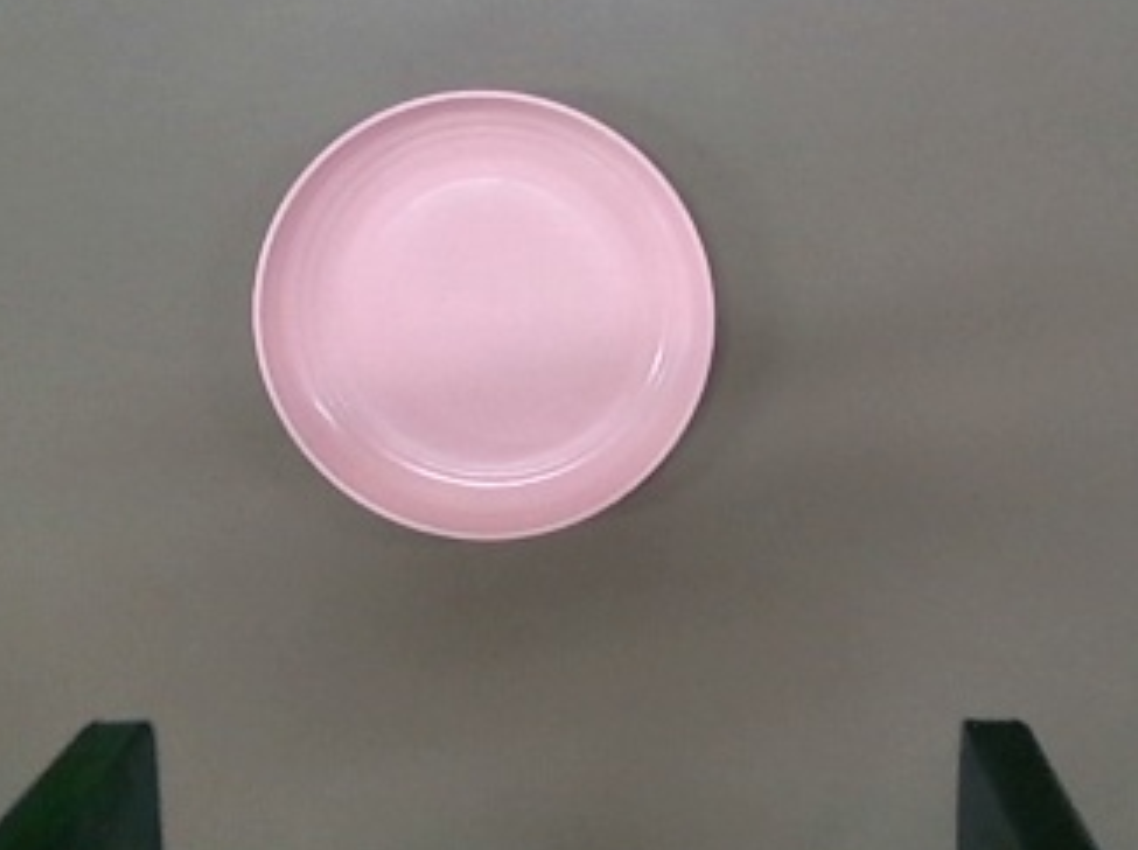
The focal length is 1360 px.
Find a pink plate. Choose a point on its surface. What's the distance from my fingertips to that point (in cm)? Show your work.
Where the fingertips would meet: at (563, 751), depth ~ 16.4 cm
Pink plate: at (484, 295), depth ~ 60.5 cm
Forward = object depth - fingertip depth = 60.5 - 16.4 = 44.1 cm
Right of the fingertips ~ -6.2 cm
Down from the fingertips ~ -3.7 cm
Straight-line distance = sqrt(forward**2 + right**2 + down**2) = sqrt(44.1**2 + (-6.2)**2 + (-3.7)**2) = 44.7 cm
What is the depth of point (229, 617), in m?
0.63
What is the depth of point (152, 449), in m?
0.62
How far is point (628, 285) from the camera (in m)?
0.60
